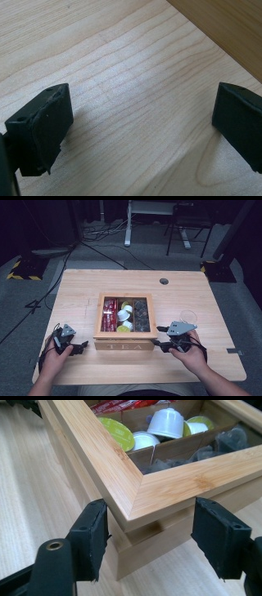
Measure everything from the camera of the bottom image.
Q: How far is the tea box at [192, 482] from me, looking through this camera? Roughly is fine.
A: 99 mm
Q: Quick check: how far is the dark packets at [209, 450] from the tea box at [192, 482]? Roughly is fine.
A: 130 mm
Q: Along the viewing direction, how far away is the dark packets at [209, 450]? Roughly is fine.
A: 206 mm
Q: How much distance lies between pixel [251, 425] and pixel [126, 435], point to point? Roughly is fine.
A: 148 mm
Q: Give the depth of pixel [126, 435] relative to the camera. Roughly is fine.
A: 197 mm
